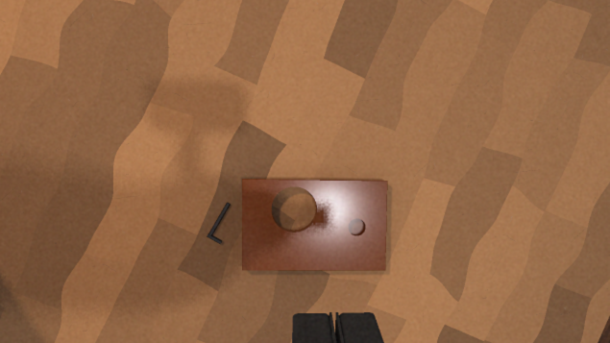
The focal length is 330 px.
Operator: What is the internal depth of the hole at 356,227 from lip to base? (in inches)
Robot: 0.3
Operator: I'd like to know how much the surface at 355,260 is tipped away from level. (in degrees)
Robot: 0
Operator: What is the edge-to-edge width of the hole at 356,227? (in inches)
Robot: 0.6
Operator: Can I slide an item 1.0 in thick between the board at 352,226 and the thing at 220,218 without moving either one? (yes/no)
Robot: no
